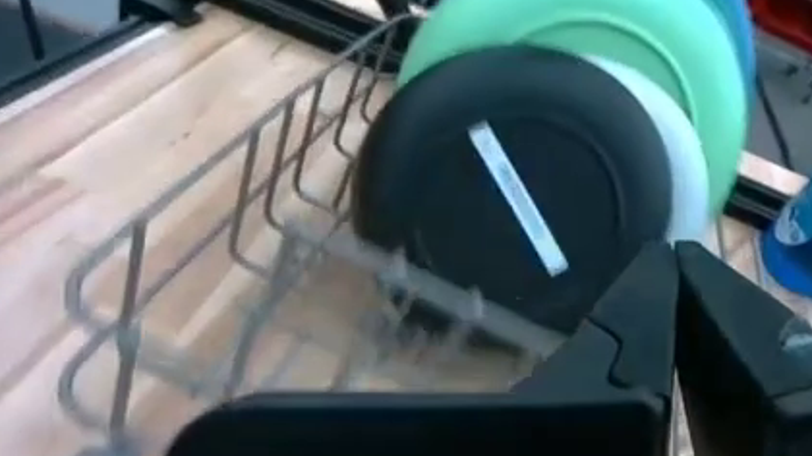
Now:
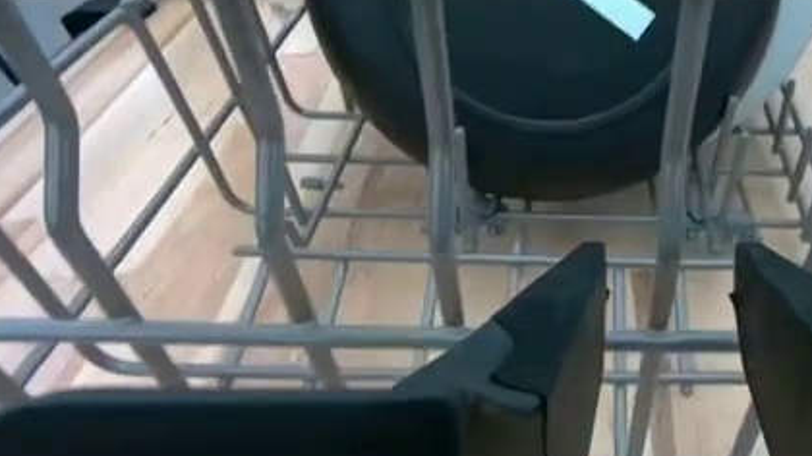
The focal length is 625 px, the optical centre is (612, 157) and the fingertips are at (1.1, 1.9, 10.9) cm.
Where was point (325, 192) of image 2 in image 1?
[297, 269]
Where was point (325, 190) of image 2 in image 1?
[298, 267]
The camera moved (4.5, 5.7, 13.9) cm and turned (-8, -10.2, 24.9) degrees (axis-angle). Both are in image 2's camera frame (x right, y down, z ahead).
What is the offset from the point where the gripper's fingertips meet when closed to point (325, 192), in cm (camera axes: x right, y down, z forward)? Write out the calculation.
Match in image 1: (297, 269)
Lens distortion: small
With the camera's turn undone = (297, 269) rotated by (8, 10.2, -24.9) degrees = (480, 267)
Parallax in x = 480 - 325 = 155 px
Pixels from centre = 480 - 612 = -132 px
Depth = (focal length * move right - pixels from centre * move ahead) / parallax = (625 * 4.5 - (-132) * 13.9) / 155 = (2812.5 - (-1834.8)) / 155 = 4647.3 / 155 = 30.0 cm
Right of the camera = (x - centre x) * depth / focal length = (325 - 612) * 30.0 / 625 = -13.8 cm
Down from the camera = (y - centre y) * depth / focal length = (192 - 157) * 30.0 / 625 = 1.7 cm
From the fingertips = (right, down, depth) - fingertips = (-13.8, 1.7, 30.0) - (1.1, 1.9, 10.9) = (-14.9, -0.2, 19.1) cm
Would closing now pinch that exact spot? no
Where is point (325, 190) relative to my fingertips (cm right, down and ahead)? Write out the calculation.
Match in image 1: (298, 267)
Lens distortion: small
With the camera's turn undone = (298, 267) rotated by (8, 10.2, -24.9) degrees = (480, 265)
Parallax in x = 480 - 325 = 155 px
Pixels from centre = 480 - 612 = -132 px
Depth = (focal length * move right - pixels from centre * move ahead) / parallax = (625 * 4.5 - (-132) * 13.9) / 155 = (2812.5 - (-1834.8)) / 155 = 4647.3 / 155 = 30.0 cm
Right of the camera = (x - centre x) * depth / focal length = (325 - 612) * 30.0 / 625 = -13.8 cm
Down from the camera = (y - centre y) * depth / focal length = (190 - 157) * 30.0 / 625 = 1.6 cm
From the fingertips = (right, down, depth) - fingertips = (-13.8, 1.6, 30.0) - (1.1, 1.9, 10.9) = (-14.9, -0.3, 19.1) cm
Would closing now pinch that exact spot? no
